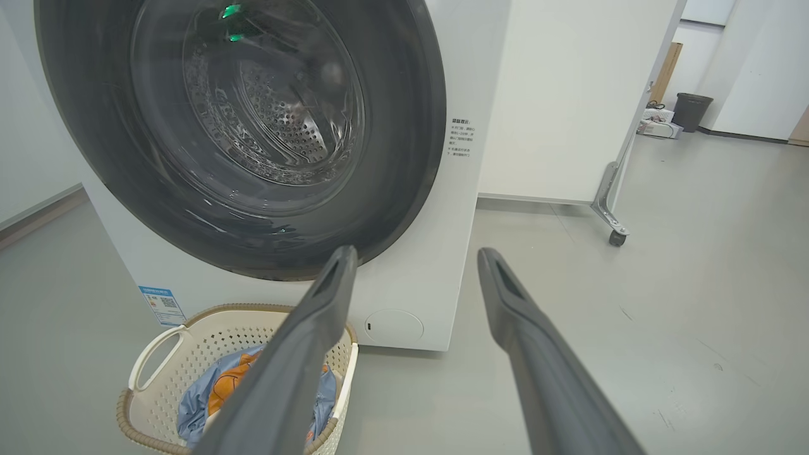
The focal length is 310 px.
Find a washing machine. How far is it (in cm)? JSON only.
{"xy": [276, 119], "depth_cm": 38.4}
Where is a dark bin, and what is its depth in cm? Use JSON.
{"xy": [692, 103], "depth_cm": 211.8}
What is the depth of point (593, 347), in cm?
58.8
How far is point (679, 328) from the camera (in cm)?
63.8
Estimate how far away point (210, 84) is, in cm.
36.2
